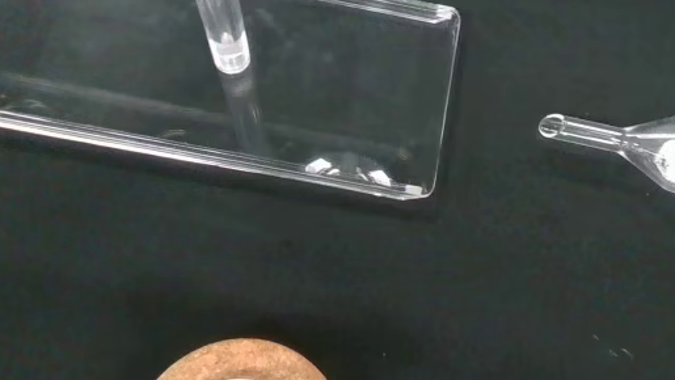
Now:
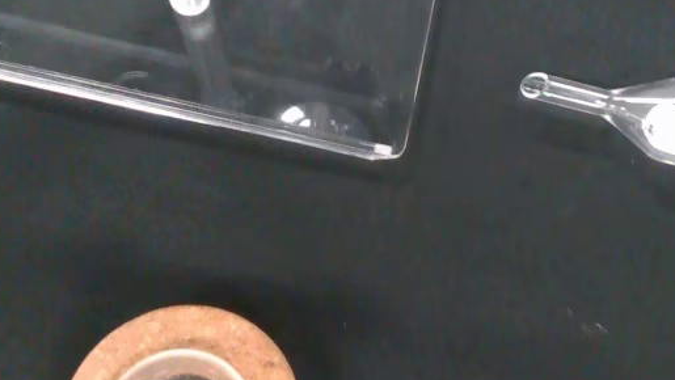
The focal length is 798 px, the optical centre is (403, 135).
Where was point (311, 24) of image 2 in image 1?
[342, 77]
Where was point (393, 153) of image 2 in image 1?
[423, 193]
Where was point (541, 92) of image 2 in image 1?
[559, 132]
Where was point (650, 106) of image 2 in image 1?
[662, 142]
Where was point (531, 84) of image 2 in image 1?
[549, 125]
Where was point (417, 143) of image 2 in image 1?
[444, 183]
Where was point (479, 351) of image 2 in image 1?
[511, 377]
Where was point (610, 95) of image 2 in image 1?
[623, 132]
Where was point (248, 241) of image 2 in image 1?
[291, 279]
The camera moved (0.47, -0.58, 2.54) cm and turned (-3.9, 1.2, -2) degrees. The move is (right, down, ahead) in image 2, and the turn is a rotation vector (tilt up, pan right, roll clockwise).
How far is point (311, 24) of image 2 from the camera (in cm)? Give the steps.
Same point in image 1: (342, 77)
Lens distortion: small
Without the rotation = (342, 77) rotated by (3.9, -1.2, 2) degrees = (328, 19)
Shift in x = 328 - 311 = 17 px
Pixels from centre = 328 - 403 = -75 px
Depth = (focal length × move right - pixels from centre × move ahead) / shift = (798 × 0.47 - (-75) × 2.54) / 17 = (375.06 - (-190.5)) / 17 = 565.56 / 17 = 33.3 cm
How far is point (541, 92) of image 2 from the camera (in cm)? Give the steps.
Same point in image 1: (559, 132)
Lens distortion: small
Without the rotation = (559, 132) rotated by (3.9, -1.2, 2) degrees = (543, 83)
Shift in y = 83 - 92 = -9 px, too small to triangulate
Depth by eye ≈ 34.0 cm
